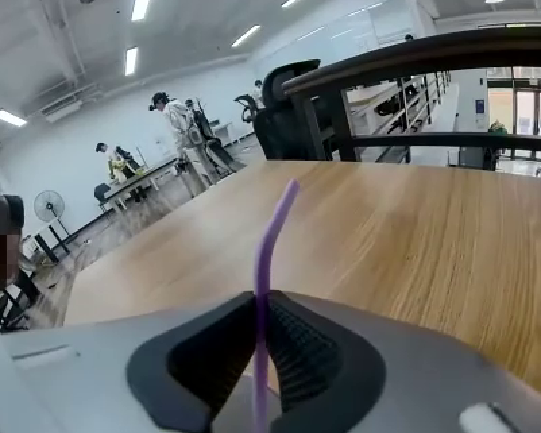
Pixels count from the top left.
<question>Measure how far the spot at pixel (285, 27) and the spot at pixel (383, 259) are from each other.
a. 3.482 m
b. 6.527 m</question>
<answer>b</answer>
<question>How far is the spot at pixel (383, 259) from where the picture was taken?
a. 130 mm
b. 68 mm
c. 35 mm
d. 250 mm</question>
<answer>d</answer>
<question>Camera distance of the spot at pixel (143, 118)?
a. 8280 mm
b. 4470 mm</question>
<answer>b</answer>
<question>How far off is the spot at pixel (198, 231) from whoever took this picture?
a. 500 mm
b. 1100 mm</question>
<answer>a</answer>
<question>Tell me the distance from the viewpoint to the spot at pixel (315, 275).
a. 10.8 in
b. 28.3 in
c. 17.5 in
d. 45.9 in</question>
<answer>a</answer>
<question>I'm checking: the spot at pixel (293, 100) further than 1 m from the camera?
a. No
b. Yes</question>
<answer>a</answer>
